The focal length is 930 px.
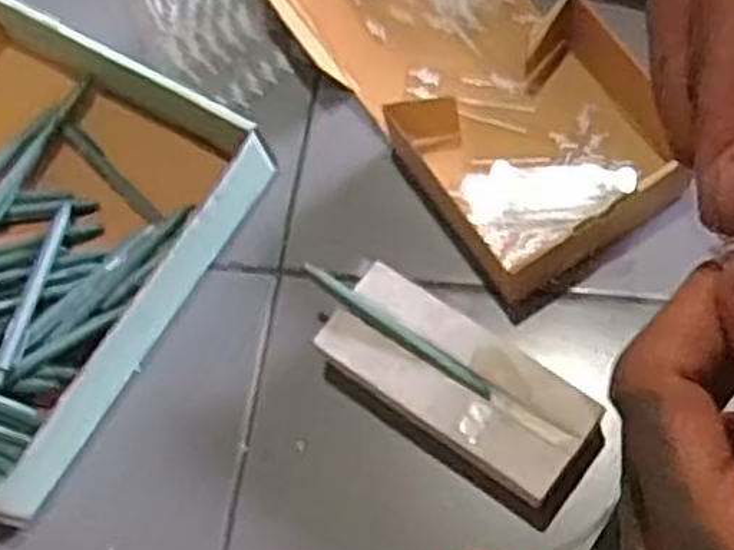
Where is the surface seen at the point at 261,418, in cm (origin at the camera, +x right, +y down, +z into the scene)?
(-6.6, 9.6, 61.5)

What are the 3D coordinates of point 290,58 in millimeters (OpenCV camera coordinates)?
(-51, -158, 742)

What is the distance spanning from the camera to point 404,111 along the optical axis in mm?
656

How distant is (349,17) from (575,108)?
184 millimetres

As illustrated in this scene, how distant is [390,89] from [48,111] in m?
0.25

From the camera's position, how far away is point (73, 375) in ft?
2.13

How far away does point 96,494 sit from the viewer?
2.093 feet

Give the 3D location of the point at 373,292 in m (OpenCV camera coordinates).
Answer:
(0.007, 0.013, 0.606)

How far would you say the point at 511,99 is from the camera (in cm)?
69.6

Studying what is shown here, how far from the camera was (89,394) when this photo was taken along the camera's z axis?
2.134 feet

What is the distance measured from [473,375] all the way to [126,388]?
0.794ft

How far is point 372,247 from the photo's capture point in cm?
68.3

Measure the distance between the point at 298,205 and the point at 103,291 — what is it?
0.15 meters

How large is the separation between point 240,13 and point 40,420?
339mm

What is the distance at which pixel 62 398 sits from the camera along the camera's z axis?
0.65m

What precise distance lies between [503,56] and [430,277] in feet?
0.58

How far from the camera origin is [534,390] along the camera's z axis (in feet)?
1.84

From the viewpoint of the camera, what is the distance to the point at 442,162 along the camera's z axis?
2.232ft
